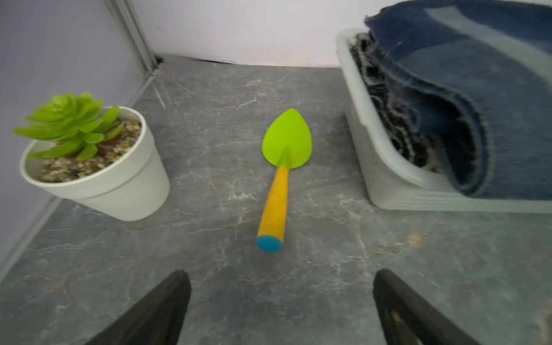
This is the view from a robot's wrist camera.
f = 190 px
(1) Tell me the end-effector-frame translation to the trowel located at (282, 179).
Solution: right 0.3 in, then down 1.0 in, then forward 5.5 in
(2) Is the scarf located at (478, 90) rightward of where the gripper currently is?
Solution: yes
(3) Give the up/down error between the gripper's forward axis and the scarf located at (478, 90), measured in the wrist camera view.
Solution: up 3.0 in
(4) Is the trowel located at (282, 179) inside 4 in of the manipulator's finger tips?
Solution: no
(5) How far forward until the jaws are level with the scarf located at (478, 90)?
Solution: about 1.9 in
